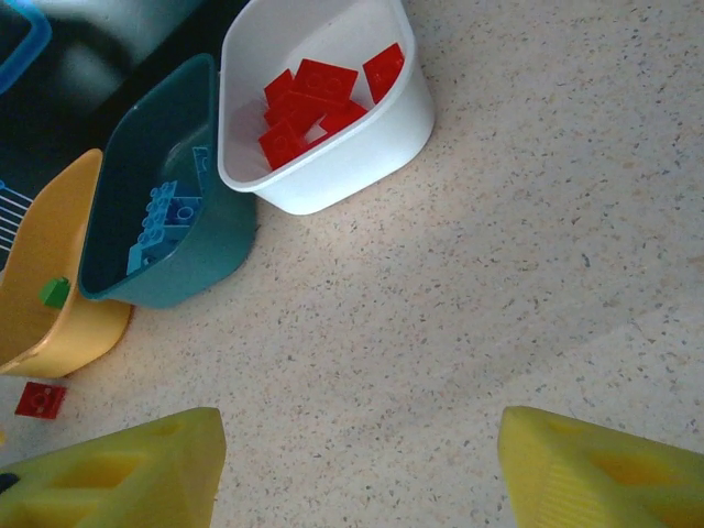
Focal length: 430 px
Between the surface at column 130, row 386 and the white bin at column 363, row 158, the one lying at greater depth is the surface at column 130, row 386.
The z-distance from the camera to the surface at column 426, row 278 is 264 millimeters.
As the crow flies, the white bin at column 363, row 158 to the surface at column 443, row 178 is 55 millimeters.
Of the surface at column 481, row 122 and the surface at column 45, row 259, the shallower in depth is the surface at column 481, row 122.
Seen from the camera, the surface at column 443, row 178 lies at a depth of 287 millimeters.
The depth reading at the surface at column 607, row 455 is 70 millimeters.
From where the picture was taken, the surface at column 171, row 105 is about 464 millimeters away.
